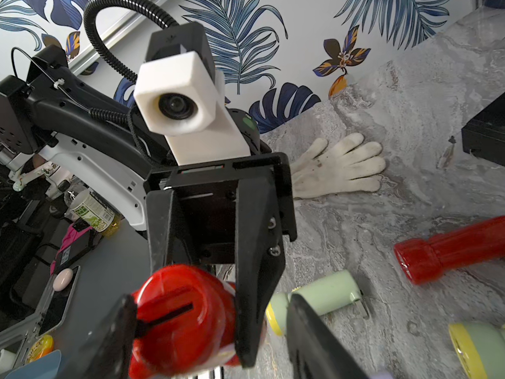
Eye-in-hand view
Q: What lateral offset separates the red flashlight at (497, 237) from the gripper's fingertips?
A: right: 12.0 in
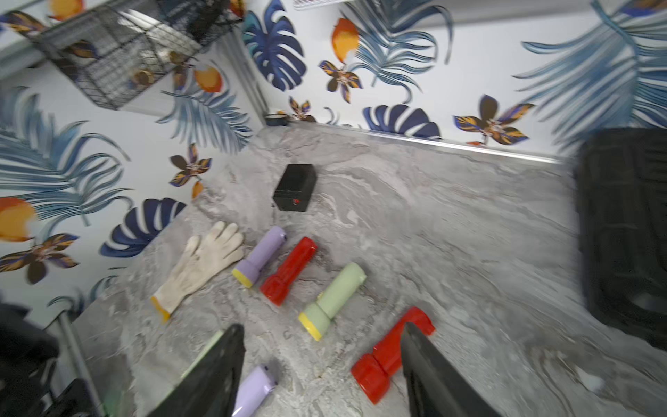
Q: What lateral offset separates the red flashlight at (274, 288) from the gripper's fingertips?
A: left: 3.3 in
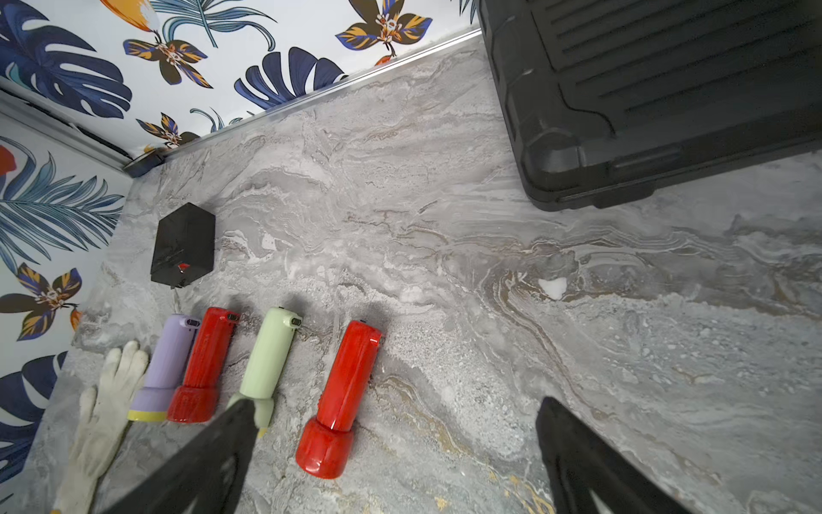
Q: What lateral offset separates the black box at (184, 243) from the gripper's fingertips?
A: left: 12.2 in
